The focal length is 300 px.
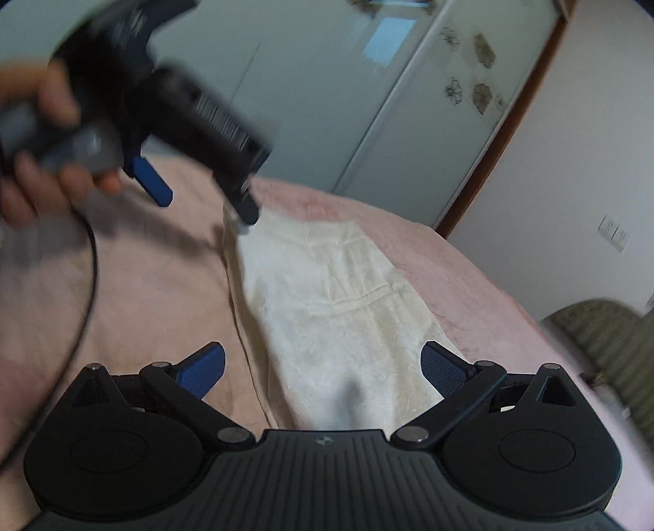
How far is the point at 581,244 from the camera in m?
1.095

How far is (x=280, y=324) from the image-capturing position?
0.661 feet

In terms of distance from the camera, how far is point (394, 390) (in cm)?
19.6

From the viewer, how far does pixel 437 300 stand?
1.300ft

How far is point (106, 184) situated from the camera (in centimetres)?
16.8

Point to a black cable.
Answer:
(95, 275)

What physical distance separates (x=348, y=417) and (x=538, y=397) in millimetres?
115

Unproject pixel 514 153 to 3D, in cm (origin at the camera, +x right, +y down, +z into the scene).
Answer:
(103.8, -66.5, 134.6)

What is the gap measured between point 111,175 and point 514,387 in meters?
0.253

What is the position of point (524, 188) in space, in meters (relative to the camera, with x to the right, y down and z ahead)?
(1.051, -0.453, 1.319)

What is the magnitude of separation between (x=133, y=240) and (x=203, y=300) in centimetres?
7.7

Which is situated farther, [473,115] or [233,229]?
[473,115]

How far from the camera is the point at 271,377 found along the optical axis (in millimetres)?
167

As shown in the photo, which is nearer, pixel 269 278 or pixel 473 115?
pixel 269 278

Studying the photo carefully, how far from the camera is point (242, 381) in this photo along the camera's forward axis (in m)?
0.162

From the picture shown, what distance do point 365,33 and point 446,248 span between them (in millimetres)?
660

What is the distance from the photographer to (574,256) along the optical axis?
3.671 ft

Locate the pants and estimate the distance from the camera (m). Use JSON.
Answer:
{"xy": [339, 294], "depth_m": 0.262}

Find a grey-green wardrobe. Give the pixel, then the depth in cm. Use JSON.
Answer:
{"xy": [327, 102], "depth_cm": 79.5}

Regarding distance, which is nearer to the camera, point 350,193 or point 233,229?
point 233,229

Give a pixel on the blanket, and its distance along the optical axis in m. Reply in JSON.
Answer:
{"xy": [143, 286], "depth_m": 0.172}
